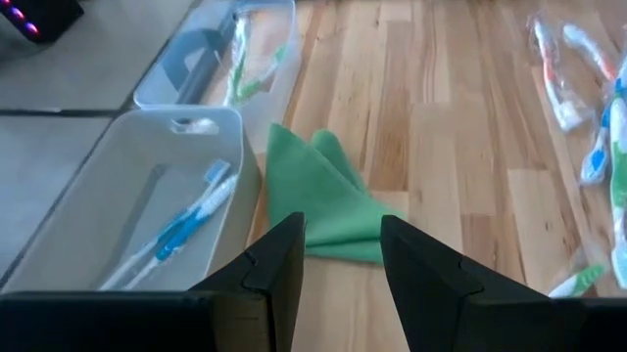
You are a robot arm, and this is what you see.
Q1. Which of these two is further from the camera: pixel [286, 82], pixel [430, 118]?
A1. Pixel [286, 82].

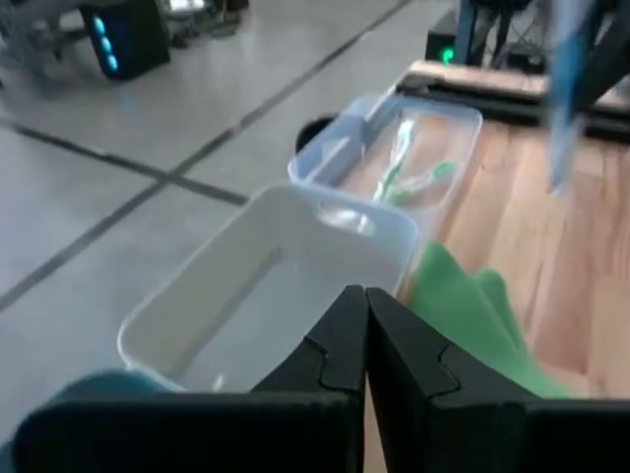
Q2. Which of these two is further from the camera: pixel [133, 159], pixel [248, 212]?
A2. Pixel [133, 159].

